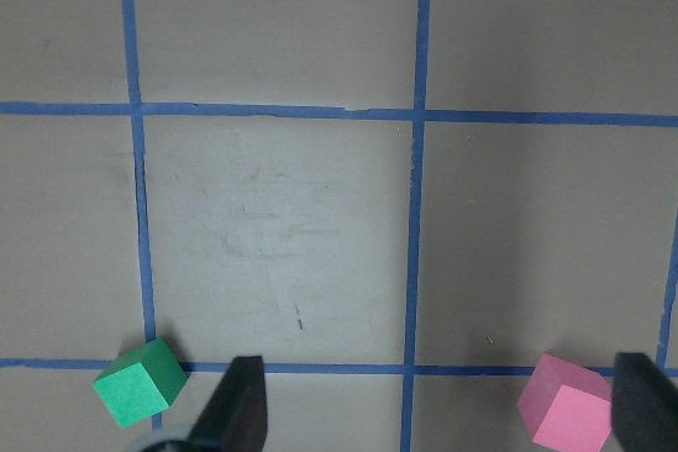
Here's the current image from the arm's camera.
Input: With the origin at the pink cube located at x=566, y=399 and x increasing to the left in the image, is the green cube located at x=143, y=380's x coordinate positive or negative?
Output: positive
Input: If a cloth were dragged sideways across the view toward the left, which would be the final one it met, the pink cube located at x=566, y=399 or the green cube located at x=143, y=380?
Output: the green cube
